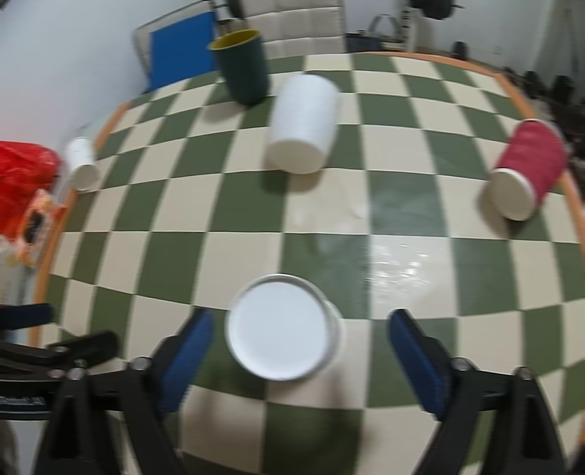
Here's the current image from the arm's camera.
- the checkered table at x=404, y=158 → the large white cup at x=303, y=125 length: 11.9 centimetres.
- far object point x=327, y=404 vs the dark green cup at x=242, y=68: The dark green cup at x=242, y=68.
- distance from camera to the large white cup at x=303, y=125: 21.3 centimetres.
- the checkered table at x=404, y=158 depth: 24.9 centimetres.
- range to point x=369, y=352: 17.2 centimetres.
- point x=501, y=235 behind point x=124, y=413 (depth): 14.7 centimetres.
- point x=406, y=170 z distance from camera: 24.1 centimetres.
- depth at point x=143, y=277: 22.8 centimetres.
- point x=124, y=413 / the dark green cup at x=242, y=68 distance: 35.5 centimetres.
